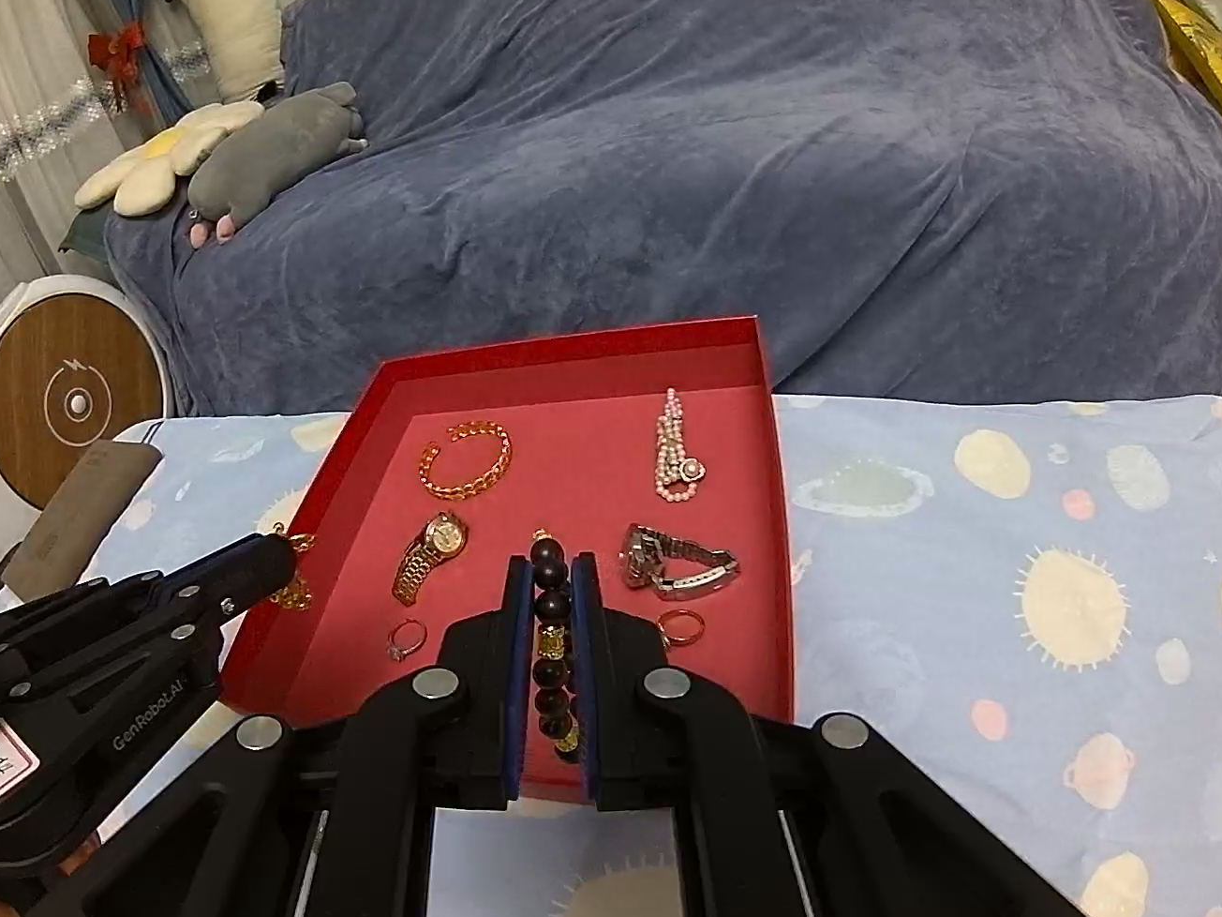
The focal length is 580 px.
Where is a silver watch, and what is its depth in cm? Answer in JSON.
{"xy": [646, 550], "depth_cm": 25.3}
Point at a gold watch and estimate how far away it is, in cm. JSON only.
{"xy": [443, 538], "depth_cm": 29.6}
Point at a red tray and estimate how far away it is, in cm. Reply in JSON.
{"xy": [578, 402], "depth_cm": 35.9}
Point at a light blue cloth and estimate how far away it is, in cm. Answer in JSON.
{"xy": [979, 550], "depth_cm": 21.1}
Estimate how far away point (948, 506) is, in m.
0.232
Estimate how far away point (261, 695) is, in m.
0.237
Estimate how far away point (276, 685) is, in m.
0.248
